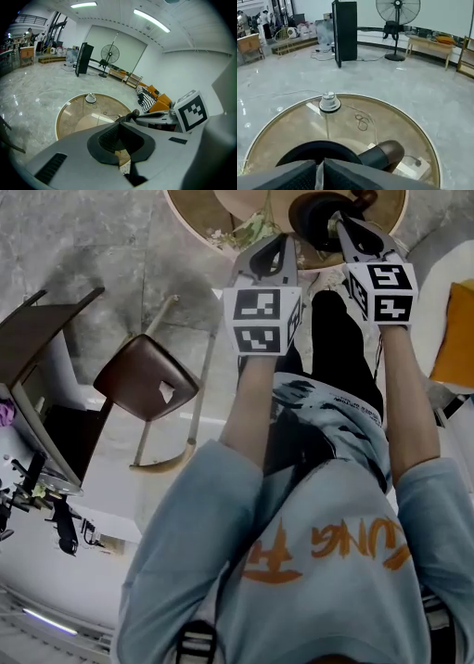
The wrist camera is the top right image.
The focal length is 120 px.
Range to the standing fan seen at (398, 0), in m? It's about 1.818m away.
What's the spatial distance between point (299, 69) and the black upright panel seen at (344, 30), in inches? 40.3in
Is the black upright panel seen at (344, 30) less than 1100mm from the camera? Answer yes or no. no
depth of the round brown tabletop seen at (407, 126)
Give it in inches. It's about 17.1in away.
